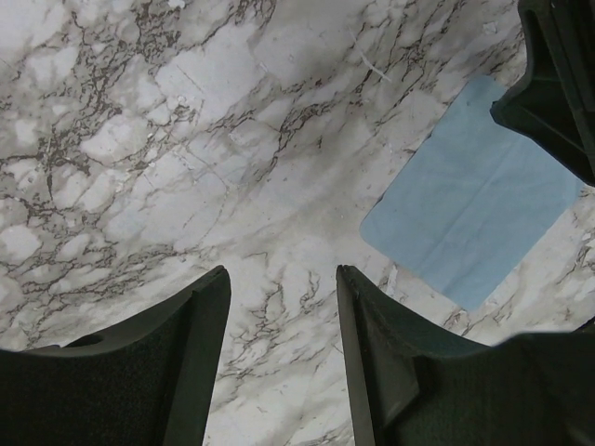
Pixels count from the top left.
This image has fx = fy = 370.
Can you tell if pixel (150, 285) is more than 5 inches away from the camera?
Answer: yep
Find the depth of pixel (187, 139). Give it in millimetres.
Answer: Looks like 223 millimetres.
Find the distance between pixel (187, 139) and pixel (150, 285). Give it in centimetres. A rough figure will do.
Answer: ~10 centimetres
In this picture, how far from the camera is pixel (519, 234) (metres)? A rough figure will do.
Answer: About 0.29 metres.
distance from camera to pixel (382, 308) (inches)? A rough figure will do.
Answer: I'd estimate 4 inches.
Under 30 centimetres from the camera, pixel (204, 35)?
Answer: yep
